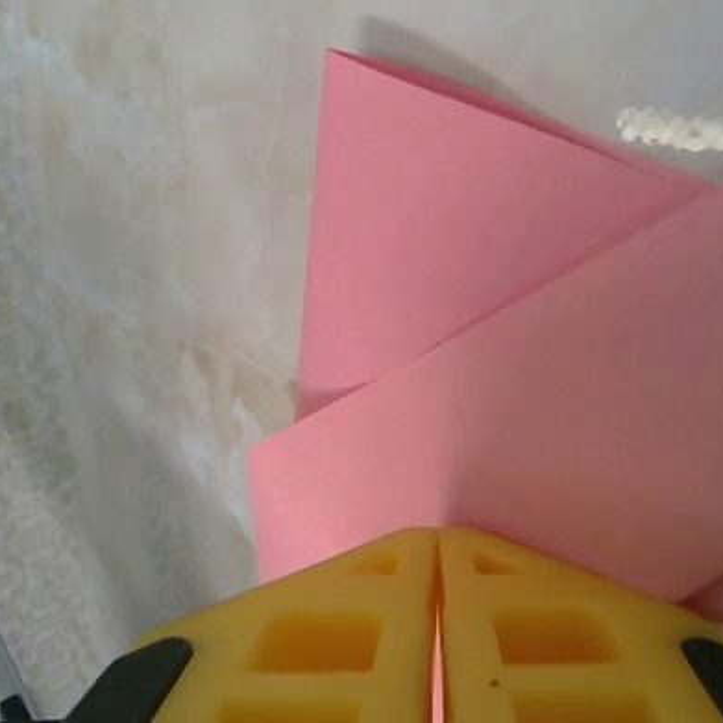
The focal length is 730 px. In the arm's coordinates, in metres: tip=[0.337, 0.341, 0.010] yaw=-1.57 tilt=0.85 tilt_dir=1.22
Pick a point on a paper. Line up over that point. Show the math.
Paper: pixel (709, 381)
Going straight down, the gripper lands at: (458, 553)
Offset right in the image ≈ 0.034 m
Offset up in the image ≈ 0.032 m
Image right, in the arm's axes = (cos(yaw), sin(yaw)) = (cos(-1.57), sin(-1.57)) = (0.001, -1.000)
Image up, in the arm's axes = (-sin(yaw), cos(yaw)) = (1.000, 0.001)
Move = offset right * image right + offset up * image up = 0.034 * (0.001, -1.000) + 0.032 * (1.000, 0.001) = (0.032, -0.034) m
Goal = tip + move = (0.337, 0.341) + (0.032, -0.034) = (0.369, 0.307) m
Length of the move = sqrt(0.032^2 + (-0.034)^2) = 0.047 m
Lined up to begin with (within 0.02 m)? 0.047 >= 0.02, so no
